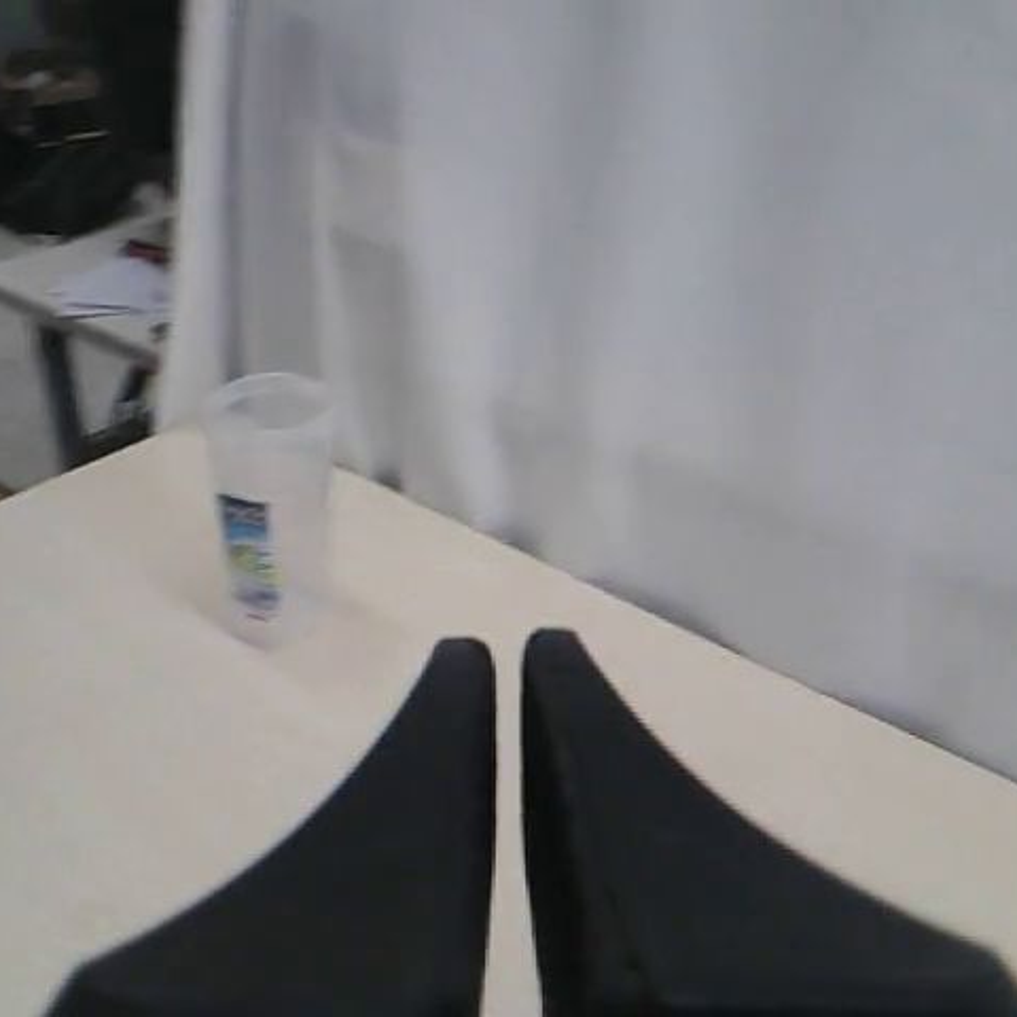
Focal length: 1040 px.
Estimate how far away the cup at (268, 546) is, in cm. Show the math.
Real size ~ 18.5 cm
Endpoints: (268, 373), (268, 645)
Apparent size = 645 - 373 = 272 px
Depth = focal length * real size / apparent size = 1040 * 18.5 / 272 = 70.7 cm
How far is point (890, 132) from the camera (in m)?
0.561
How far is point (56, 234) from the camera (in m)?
4.375
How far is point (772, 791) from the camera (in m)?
0.635
